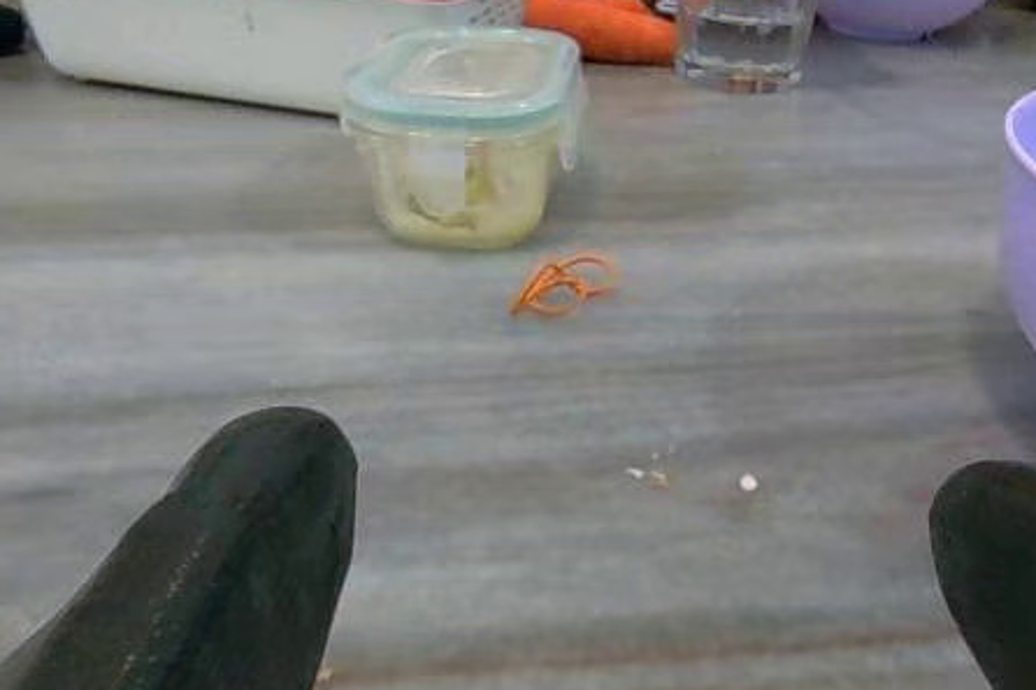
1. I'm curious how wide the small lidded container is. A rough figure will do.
~66 millimetres.
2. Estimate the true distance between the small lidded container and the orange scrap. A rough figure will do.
~50 millimetres.
